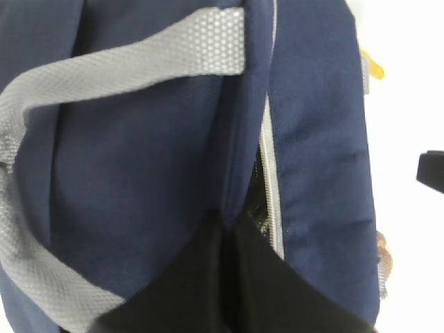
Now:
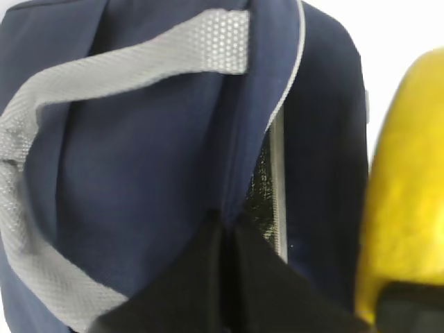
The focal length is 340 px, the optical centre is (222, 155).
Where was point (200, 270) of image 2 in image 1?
on the gripper
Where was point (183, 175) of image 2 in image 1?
[160, 171]
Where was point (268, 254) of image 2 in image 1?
on the gripper
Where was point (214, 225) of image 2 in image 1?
on the gripper
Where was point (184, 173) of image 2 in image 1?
[161, 169]
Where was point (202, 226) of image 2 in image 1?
on the gripper
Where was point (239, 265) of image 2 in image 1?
on the gripper
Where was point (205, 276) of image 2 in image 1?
on the gripper
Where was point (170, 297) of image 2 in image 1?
on the gripper
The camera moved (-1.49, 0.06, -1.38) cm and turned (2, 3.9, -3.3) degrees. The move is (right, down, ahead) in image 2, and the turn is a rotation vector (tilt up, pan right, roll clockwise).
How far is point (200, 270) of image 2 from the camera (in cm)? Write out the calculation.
Same point in image 1: it moves with the camera, so can't triangulate
Depth by eye ≈ 7.9 cm
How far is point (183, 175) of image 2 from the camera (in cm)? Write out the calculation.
Same point in image 1: (160, 171)
Lens distortion: small
With the camera's turn undone = (160, 171) rotated by (-2, -3.9, 3.3) degrees = (134, 179)
Shift in x = 134 − 183 = -49 px
Pixels from centre = 134 − 222 = -88 px
Depth = (focal length × move right − pixels from centre × move ahead) / shift = (340 × (-1.49) − (-88) × (-1.38)) / (-49) = (-506.6 − 121.44) / (-49) = -628.04 / (-49) = 12.8 cm
